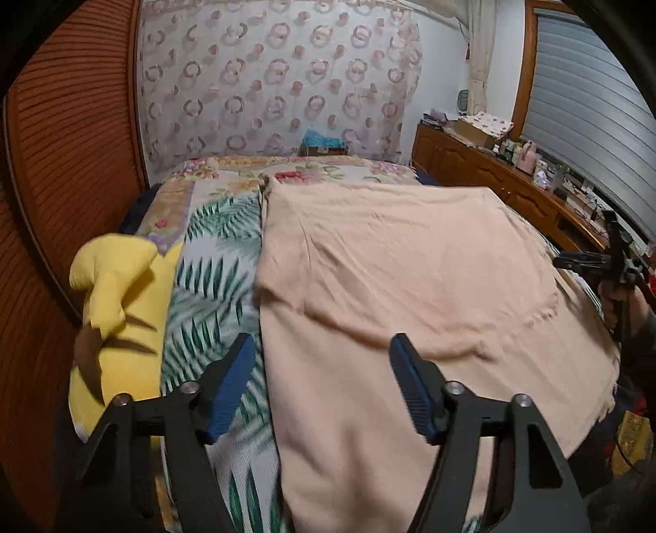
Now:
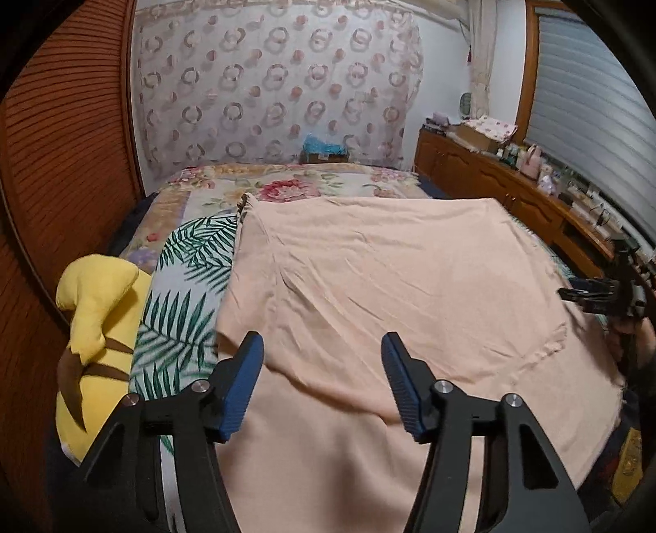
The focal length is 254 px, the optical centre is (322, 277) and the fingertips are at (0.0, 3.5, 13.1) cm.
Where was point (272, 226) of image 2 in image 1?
[295, 203]
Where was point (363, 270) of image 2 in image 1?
[378, 241]
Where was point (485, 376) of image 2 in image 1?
[489, 328]
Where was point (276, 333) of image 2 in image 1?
[314, 287]
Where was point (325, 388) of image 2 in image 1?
[358, 329]
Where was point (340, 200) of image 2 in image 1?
[352, 184]
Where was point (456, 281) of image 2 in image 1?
[458, 254]
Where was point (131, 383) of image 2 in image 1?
[168, 340]
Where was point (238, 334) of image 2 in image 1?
[281, 287]
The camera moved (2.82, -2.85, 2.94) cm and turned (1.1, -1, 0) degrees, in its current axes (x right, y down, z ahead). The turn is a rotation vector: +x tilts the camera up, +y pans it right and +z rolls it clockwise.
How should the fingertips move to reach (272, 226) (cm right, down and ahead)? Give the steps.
Same point in image 1: (295, 203)
Lens distortion: small
Without the rotation = (295, 203) rotated by (-1.1, 1, 0) degrees = (300, 208)
Parallax in x = 300 - 272 = 28 px
Pixels from centre = 300 - 322 = -22 px
Depth = (focal length · move right - pixels from centre · move ahead) / parallax = (254 · 2.82 - (-22) · 2.94) / 28 = (716.28 - (-64.68)) / 28 = 780.96 / 28 = 27.9 cm
Right of the camera ≈ -5.7 cm
Down from the camera ≈ -5.7 cm
From the fingertips = (right, down, depth) - fingertips = (-5.7, -5.7, 27.9) - (0.0, 3.5, 13.1) = (-5.7, -9.2, 14.8) cm
Between the fingers? no
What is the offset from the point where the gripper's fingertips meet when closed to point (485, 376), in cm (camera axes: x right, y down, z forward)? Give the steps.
Same point in image 1: (489, 328)
Lens distortion: too large to triangulate
Depth by eye ≈ 16.6 cm
Right of the camera ≈ 13.4 cm
Down from the camera ≈ 8.1 cm
From the fingertips = (right, down, depth) - fingertips = (13.4, 8.1, 16.6) - (0.0, 3.5, 13.1) = (13.4, 4.6, 3.5) cm
Between the fingers? no
